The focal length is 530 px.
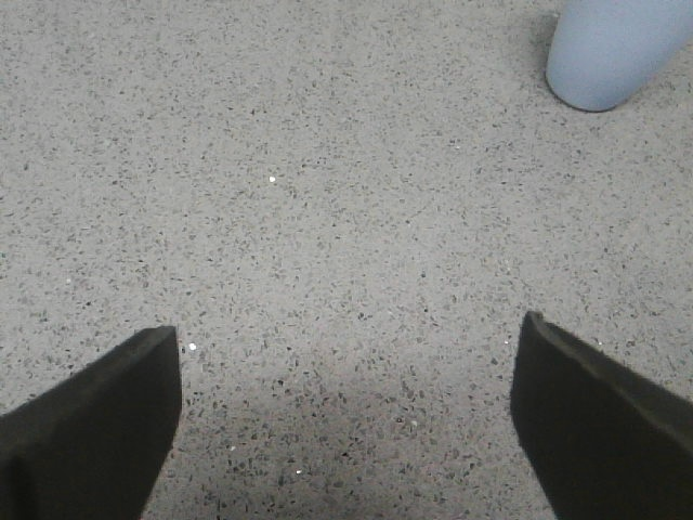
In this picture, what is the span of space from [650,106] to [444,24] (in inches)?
5.84

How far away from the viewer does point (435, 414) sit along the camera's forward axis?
0.246 metres

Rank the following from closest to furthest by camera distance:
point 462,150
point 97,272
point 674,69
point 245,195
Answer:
point 97,272
point 245,195
point 462,150
point 674,69

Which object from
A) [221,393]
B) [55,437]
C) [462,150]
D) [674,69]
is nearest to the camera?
[55,437]

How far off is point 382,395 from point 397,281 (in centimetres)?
6.0

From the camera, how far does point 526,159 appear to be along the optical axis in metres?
0.324

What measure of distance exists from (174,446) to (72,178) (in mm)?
156

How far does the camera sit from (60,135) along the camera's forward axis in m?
0.304

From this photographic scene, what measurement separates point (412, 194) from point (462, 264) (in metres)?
0.050

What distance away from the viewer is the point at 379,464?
0.767 ft

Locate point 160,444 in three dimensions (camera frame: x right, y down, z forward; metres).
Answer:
(-0.034, 0.038, 0.097)

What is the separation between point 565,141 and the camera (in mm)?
334

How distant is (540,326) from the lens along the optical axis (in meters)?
0.102

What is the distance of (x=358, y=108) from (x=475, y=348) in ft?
0.531

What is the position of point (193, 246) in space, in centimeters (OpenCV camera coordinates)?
(-8.0, 0.5, 27.7)

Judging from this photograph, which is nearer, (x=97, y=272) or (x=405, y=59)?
(x=97, y=272)

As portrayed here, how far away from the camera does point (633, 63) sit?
0.986ft

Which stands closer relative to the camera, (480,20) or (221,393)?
(221,393)

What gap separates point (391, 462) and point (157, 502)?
99mm

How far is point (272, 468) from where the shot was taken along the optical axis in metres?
0.229

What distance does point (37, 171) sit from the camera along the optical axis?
291 millimetres

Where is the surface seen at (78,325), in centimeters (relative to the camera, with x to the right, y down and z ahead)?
(-12.7, 4.2, 25.2)

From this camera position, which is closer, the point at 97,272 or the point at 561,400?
the point at 561,400
